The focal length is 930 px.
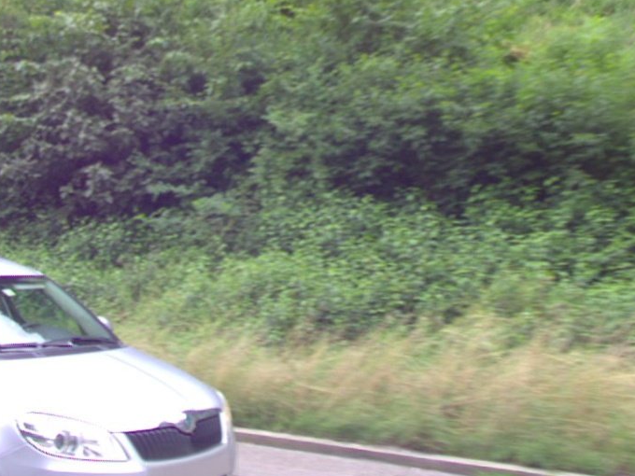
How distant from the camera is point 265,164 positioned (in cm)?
1279

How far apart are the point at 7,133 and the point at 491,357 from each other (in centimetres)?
858

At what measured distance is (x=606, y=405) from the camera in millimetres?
6883

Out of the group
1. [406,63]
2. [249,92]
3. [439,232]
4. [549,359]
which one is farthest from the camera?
[249,92]

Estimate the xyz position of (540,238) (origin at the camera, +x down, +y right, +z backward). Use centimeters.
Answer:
(1, 226, -1028)

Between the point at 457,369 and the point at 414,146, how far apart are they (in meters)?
4.30

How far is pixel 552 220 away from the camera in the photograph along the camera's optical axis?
10629 mm

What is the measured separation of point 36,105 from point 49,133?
1.68ft

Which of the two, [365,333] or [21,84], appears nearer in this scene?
[365,333]

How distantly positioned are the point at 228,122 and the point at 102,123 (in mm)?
1866

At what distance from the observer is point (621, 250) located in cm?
990

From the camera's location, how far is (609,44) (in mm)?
13094

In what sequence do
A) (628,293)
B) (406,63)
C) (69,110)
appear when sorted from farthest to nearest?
(69,110)
(406,63)
(628,293)

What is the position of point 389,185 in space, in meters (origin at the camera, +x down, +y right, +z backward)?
(-0.64, 0.86, -11.99)

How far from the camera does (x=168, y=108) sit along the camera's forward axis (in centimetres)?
1366

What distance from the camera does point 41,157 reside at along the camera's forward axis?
14.1 meters

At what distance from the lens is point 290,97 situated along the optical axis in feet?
41.4

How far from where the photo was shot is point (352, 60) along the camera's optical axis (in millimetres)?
13047

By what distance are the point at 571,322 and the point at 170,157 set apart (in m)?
6.74

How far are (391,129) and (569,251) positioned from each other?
245 cm

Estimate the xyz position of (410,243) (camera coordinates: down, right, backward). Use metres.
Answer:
(0.05, 0.96, -10.49)

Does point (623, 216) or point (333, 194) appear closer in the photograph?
point (623, 216)
